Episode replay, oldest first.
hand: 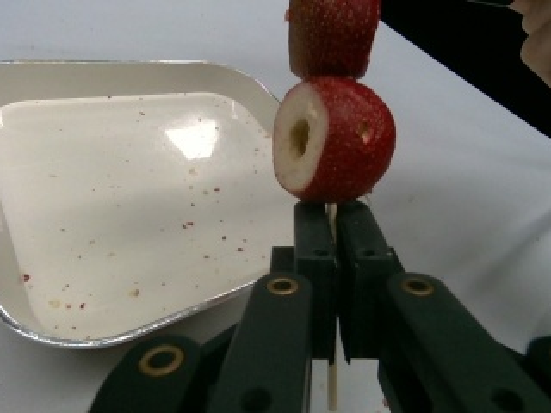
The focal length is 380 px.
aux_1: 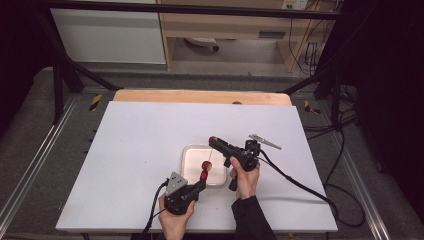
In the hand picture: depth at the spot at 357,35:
8.7 cm
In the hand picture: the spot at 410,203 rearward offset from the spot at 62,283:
9.6 cm
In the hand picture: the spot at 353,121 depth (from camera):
8.1 cm
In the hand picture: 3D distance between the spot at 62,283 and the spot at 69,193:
4.2 cm
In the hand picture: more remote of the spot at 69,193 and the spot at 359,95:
the spot at 69,193
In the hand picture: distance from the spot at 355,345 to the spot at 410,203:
16.5 cm
